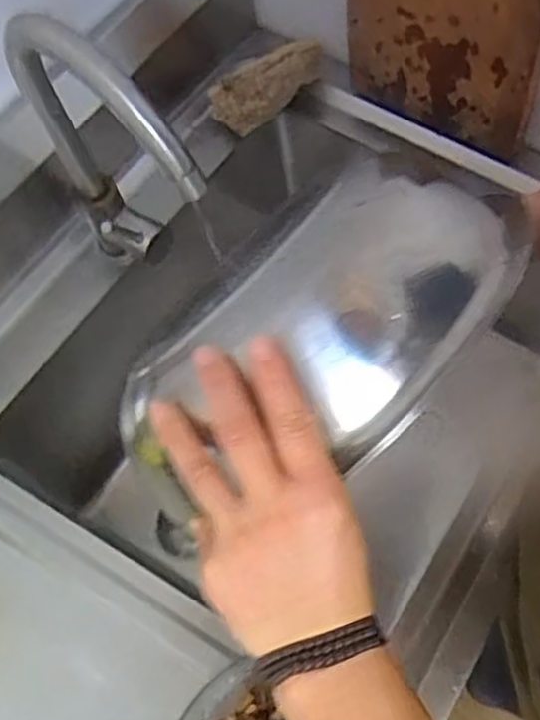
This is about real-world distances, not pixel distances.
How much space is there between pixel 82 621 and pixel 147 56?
56.9 cm

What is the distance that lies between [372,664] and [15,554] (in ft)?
1.37

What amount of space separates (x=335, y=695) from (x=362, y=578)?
5.3 cm

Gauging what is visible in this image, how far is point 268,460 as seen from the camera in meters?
0.33

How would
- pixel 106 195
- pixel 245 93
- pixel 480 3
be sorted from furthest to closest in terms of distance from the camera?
pixel 245 93 → pixel 106 195 → pixel 480 3

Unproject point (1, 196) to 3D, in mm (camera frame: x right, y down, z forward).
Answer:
(-251, -155, 765)

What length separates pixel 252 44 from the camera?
36.21 inches

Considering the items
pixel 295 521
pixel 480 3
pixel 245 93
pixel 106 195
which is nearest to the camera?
pixel 295 521

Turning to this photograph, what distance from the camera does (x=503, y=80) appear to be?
67.7 cm

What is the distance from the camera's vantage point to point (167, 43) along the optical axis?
2.680ft

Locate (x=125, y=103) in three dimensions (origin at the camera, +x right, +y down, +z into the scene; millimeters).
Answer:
(-87, -161, 489)

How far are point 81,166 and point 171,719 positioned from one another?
0.47 metres

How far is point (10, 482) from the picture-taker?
69.3cm

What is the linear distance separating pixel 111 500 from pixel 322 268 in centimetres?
64.9

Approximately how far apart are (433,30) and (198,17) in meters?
0.27

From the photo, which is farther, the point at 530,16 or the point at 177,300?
the point at 177,300

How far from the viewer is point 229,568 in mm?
328

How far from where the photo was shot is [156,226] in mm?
735

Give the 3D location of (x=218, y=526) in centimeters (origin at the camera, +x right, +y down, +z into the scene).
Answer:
(-2.2, 7.7, 33.4)

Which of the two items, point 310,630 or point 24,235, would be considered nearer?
point 310,630

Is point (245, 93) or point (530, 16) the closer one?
point (530, 16)

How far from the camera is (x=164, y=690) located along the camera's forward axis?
1.850 ft

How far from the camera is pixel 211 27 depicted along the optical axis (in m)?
0.86
